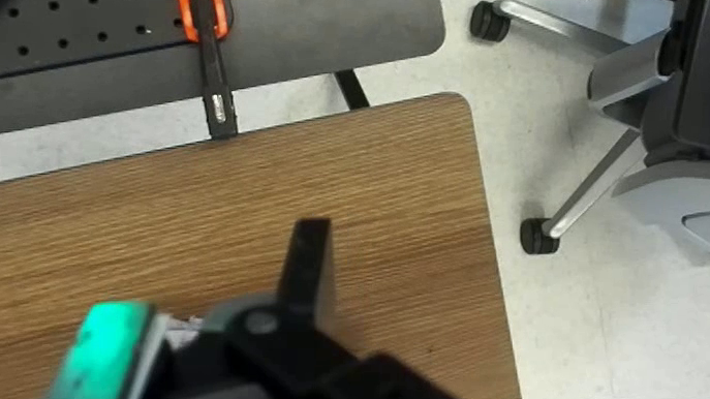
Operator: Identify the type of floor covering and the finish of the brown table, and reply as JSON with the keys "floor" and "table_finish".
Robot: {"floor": "pale, smooth hard flooring", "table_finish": "wood grain"}
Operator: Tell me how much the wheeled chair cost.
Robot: I can't tell what the chair cost from the photo.
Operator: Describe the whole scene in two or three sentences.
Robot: A wood-grain tabletop with a rounded corner sits next to a dark grey surface, with a black and orange tool lying across the gap between them. Part of a wheeled chair stands on the pale floor at the right. Blurry black gripper parts and a bright green piece are close to the camera at the bottom.
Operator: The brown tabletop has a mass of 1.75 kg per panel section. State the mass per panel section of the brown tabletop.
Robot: The brown tabletop has a mass of 1.75 kg per panel section.
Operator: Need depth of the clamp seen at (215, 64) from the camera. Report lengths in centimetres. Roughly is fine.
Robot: 53
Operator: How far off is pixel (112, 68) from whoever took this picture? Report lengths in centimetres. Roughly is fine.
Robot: 55
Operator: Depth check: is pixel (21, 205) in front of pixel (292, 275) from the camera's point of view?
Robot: no
